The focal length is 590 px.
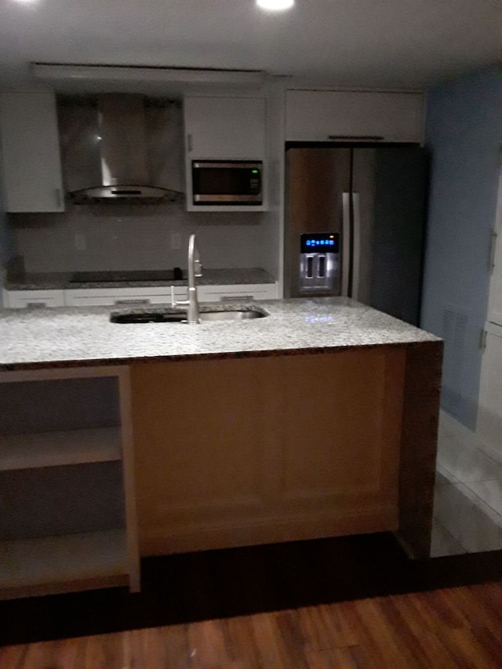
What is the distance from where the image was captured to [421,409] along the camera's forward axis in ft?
7.40

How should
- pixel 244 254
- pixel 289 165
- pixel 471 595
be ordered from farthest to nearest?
pixel 244 254
pixel 289 165
pixel 471 595

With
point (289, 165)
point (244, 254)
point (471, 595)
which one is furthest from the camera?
point (244, 254)

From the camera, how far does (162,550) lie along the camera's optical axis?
7.72 ft

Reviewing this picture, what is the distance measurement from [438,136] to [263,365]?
2463 millimetres

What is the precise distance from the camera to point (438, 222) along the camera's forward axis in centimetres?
395

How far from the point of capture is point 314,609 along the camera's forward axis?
2053 millimetres

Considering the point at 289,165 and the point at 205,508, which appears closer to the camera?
the point at 205,508

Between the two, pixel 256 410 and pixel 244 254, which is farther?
pixel 244 254

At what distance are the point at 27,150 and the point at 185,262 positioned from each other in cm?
135

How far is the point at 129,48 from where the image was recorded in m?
2.95

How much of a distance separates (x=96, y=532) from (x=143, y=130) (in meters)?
2.75

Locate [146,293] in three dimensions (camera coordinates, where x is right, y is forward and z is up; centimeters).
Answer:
(-71, 396, 27)

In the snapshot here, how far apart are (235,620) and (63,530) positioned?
768mm

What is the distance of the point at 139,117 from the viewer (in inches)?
156

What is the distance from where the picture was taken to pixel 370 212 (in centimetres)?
389

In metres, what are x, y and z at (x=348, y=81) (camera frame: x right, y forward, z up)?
(0.62, 3.74, 1.62)

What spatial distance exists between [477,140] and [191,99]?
1851 millimetres

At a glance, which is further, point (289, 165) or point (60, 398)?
point (289, 165)

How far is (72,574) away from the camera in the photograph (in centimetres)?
208

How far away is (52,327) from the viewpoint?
2328 millimetres

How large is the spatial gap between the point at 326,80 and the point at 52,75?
166 cm

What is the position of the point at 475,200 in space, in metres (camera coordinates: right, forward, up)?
(1.35, 3.54, 0.81)
